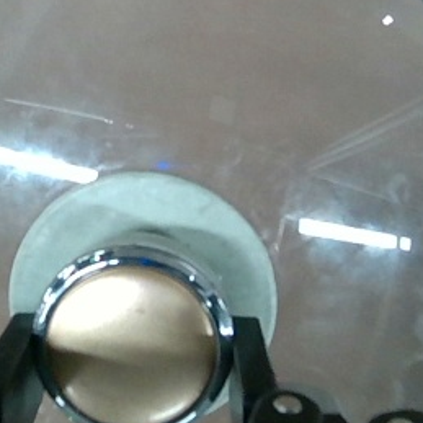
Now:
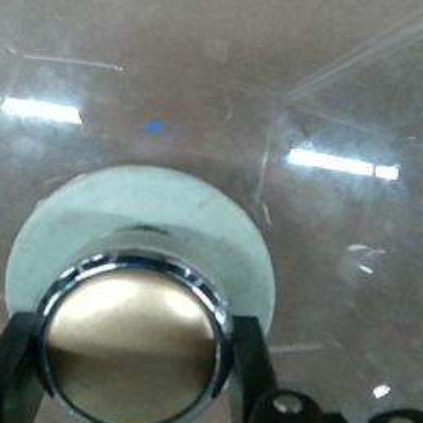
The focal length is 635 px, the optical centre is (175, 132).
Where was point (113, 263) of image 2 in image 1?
moved
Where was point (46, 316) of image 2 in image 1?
moved
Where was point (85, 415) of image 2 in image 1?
moved
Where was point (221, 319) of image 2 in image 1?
moved
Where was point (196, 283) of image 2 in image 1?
moved
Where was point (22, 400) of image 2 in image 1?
on the gripper
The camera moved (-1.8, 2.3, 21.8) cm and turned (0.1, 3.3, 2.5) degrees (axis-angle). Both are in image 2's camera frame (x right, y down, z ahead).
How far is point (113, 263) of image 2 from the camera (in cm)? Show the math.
Match in image 1: it moved, so can't triangulate
Depth by eye ≈ 13.6 cm
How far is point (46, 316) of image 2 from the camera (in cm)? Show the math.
Match in image 1: it moved, so can't triangulate
Depth by eye ≈ 13.7 cm
